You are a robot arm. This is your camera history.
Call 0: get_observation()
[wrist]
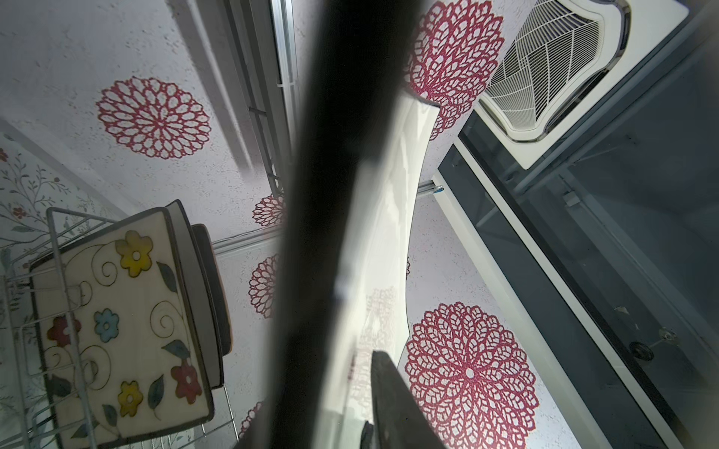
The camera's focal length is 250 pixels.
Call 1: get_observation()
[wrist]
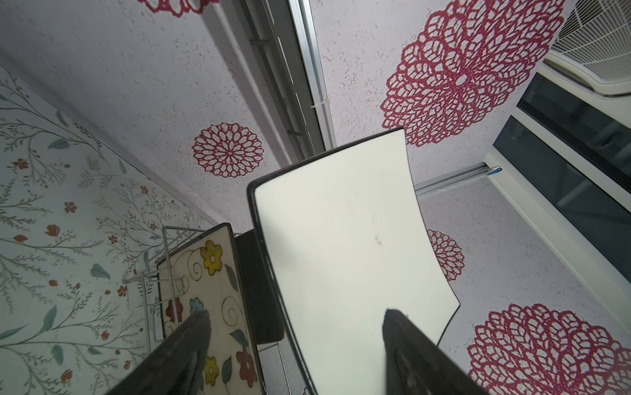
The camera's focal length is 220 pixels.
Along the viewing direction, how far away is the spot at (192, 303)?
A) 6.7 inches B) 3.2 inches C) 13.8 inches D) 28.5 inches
C
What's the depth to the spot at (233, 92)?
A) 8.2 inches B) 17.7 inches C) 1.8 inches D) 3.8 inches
B
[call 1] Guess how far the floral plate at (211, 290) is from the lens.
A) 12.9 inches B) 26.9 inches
A
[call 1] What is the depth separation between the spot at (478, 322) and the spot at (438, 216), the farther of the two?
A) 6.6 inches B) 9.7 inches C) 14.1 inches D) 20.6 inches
A
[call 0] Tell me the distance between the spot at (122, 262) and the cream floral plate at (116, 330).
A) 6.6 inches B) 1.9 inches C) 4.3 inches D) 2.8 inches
D
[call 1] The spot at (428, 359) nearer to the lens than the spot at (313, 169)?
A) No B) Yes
B
